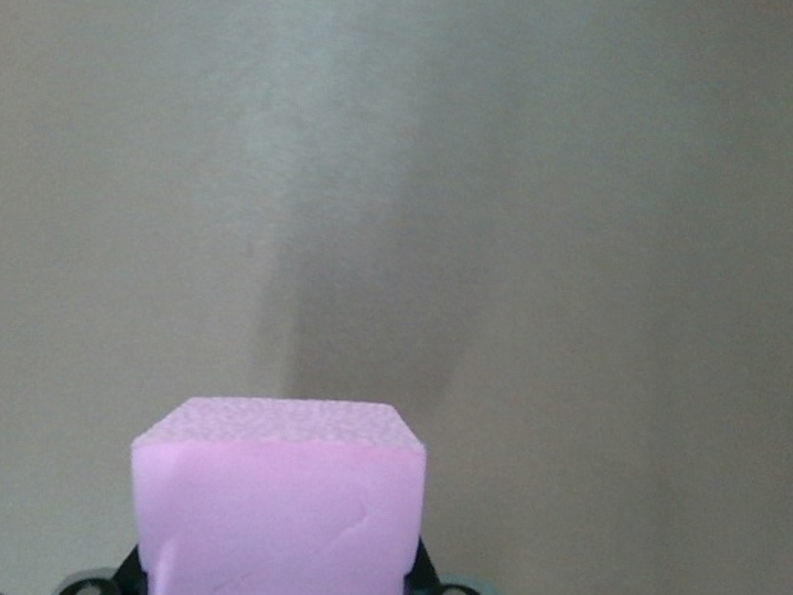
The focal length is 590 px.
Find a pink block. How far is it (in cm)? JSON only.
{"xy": [279, 509], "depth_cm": 11.8}
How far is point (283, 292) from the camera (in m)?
0.252
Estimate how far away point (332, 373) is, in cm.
25.1
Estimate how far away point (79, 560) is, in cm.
25.0
